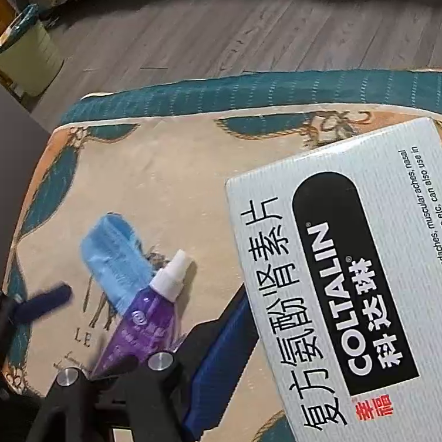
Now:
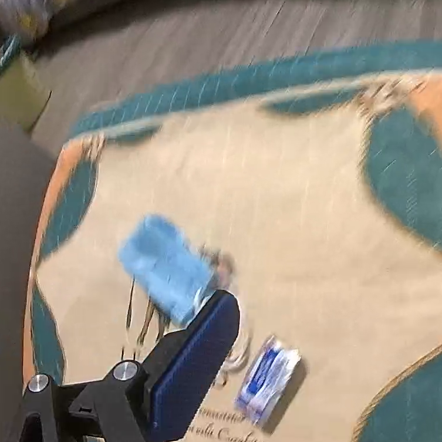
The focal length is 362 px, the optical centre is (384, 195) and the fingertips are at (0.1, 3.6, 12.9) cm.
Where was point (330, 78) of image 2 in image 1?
[286, 101]
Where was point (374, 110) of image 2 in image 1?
[318, 139]
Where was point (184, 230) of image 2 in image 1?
[137, 231]
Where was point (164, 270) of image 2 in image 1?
[114, 266]
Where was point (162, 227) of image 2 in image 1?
[119, 226]
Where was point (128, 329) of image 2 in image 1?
[84, 313]
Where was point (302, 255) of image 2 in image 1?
[233, 273]
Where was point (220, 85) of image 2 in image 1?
[190, 94]
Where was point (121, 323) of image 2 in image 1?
[79, 306]
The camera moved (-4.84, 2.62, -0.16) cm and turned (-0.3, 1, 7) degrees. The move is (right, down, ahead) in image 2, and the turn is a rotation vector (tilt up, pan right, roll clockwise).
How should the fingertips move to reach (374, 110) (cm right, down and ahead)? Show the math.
Match in image 1: (318, 139)
Lens distortion: small
With the camera's turn undone = (318, 139) rotated by (0.3, -1, -7) degrees = (305, 146)
Parallax in x = 305 - 374 = -69 px
Pixels from centre = 305 - 384 = -79 px
Depth = (focal length * move right - pixels from centre * move ahead) / parallax = (362 * (-4.84) - (-79) * (-0.16)) / (-69) = (-1752.08 - 12.64) / (-69) = -1764.72 / (-69) = 25.6 cm
Right of the camera = (x - centre x) * depth / focal length = (374 - 384) * 25.6 / 362 = -0.7 cm
Down from the camera = (y - centre y) * depth / focal length = (110 - 195) * 25.6 / 362 = -6.0 cm
Offset = (right, down, depth) - fingertips = (-0.7, -6.0, 25.6) - (0.1, 3.6, 12.9) = (-0.8, -9.6, 12.7) cm
Would closing now pinch that exact spot? no
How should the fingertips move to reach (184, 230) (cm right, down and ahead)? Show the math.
Match in image 1: (137, 231)
Lens distortion: too large to triangulate
Estimated depth ≈ 25.5 cm
Right of the camera ≈ -15.9 cm
Down from the camera ≈ 2.8 cm
Offset = (right, down, depth) - fingertips = (-15.9, 2.8, 25.5) - (0.1, 3.6, 12.9) = (-16.0, -0.8, 12.6) cm
Would closing now pinch that exact spot? no
